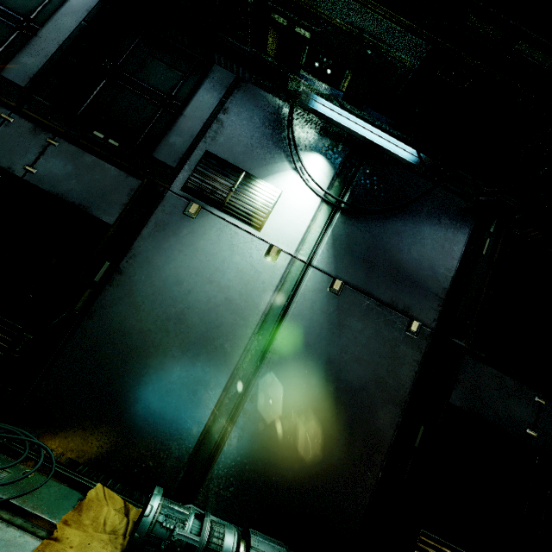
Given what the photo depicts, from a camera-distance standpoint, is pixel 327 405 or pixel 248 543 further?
pixel 327 405

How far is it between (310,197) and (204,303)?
1.70 m

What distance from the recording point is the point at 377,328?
306cm

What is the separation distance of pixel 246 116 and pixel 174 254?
1855 millimetres

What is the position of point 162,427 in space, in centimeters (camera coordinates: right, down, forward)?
(-109, 145, 264)

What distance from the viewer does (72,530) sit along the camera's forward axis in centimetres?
183

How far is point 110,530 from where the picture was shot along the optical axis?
2.00 metres

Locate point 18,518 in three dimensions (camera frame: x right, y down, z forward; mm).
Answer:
(-1700, 1603, 1822)

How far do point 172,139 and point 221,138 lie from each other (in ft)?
1.78

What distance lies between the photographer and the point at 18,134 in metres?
2.94

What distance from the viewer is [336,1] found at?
2.24 metres

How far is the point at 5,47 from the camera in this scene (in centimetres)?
313

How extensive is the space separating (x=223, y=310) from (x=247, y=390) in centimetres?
85

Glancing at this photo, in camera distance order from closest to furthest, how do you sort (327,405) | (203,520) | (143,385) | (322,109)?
(203,520) < (143,385) < (327,405) < (322,109)

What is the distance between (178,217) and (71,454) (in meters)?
2.44

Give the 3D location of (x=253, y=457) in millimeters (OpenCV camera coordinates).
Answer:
(-223, 1772, 2693)

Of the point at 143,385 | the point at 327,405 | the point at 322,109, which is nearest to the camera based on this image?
the point at 143,385

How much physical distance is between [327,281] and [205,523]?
2.33 metres

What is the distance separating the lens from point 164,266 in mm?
2893

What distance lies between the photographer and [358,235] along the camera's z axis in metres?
3.22

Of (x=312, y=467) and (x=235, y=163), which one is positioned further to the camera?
(x=235, y=163)

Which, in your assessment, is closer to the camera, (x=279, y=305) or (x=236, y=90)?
(x=279, y=305)

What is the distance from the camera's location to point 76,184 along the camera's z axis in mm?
2922
